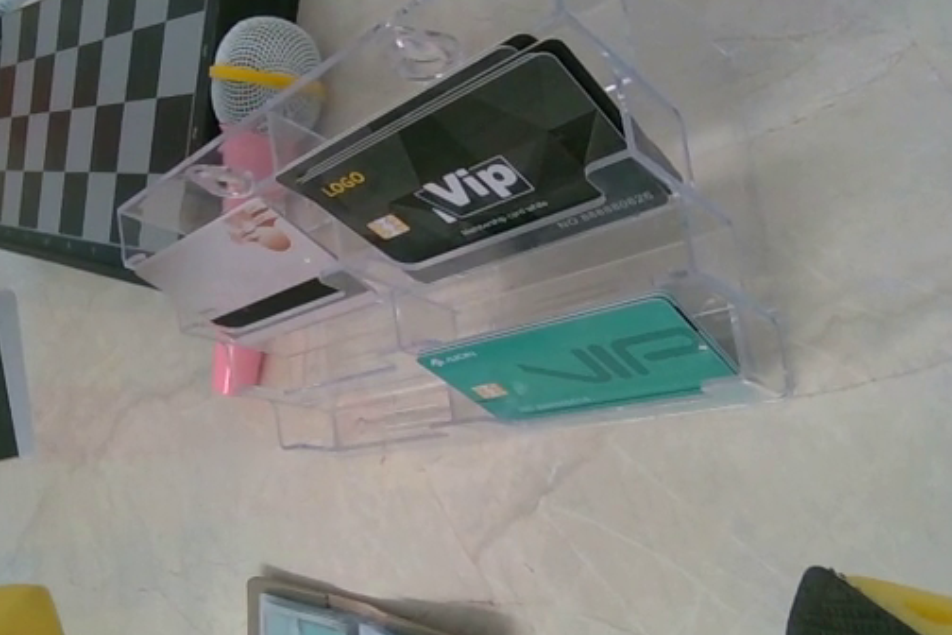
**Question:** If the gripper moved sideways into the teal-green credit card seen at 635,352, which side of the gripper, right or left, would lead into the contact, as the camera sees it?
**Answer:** right

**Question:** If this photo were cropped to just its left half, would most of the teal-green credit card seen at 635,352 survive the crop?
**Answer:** no

